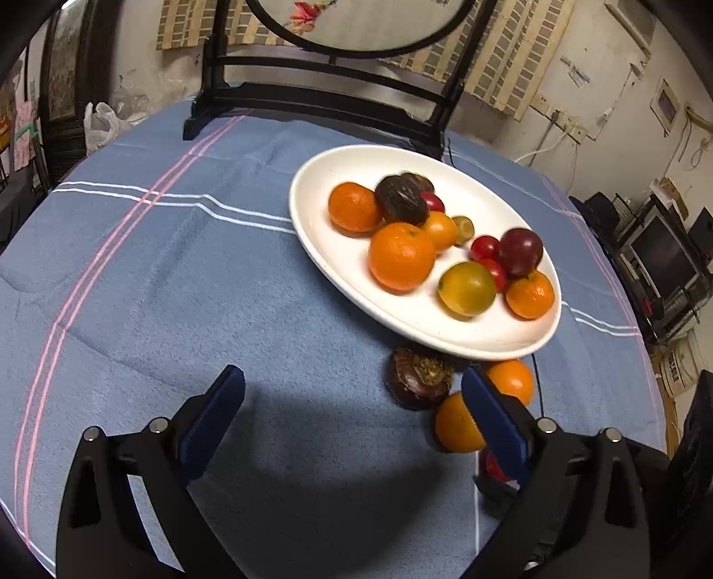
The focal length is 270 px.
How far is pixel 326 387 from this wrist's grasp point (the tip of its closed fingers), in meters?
0.024

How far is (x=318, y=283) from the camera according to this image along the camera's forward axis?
182 millimetres

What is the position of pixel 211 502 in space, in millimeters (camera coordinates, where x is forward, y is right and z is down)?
(88, -67, 99)

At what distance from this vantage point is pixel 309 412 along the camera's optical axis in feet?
0.430

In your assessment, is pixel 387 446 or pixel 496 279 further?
pixel 496 279

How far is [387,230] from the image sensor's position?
17.1 cm

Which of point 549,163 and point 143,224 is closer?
point 143,224

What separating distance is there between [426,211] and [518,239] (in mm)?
74

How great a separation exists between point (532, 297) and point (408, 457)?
0.487ft

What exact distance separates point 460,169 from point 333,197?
0.313 meters

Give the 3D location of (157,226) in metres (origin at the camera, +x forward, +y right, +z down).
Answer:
(0.172, -0.154, -0.053)

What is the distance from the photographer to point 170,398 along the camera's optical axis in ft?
0.367

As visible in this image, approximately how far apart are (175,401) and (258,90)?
0.391 meters

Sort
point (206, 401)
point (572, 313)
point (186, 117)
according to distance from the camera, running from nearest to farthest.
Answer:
point (206, 401), point (572, 313), point (186, 117)

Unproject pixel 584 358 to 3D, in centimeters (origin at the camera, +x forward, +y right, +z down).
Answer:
(20.1, 23.9, 6.7)

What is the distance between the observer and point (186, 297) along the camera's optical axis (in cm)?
14.8

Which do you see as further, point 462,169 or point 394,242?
point 462,169

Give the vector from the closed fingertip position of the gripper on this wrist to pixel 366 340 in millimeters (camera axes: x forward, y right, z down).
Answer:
(35, 8, -6)

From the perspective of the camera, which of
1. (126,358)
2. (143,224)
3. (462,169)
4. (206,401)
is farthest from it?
(462,169)

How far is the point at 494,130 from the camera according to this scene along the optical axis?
2.831 feet

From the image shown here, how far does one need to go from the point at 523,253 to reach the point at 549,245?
0.779ft

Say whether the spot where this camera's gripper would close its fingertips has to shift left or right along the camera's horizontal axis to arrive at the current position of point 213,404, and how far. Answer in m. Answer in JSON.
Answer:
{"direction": "left", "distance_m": 0.048}

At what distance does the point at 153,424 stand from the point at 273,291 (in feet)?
0.382

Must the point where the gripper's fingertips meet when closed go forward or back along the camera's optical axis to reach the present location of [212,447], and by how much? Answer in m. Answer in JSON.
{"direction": "back", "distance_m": 0.057}

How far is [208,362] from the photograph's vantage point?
0.131m

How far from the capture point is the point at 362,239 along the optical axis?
212 mm

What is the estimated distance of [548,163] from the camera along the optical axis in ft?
2.961
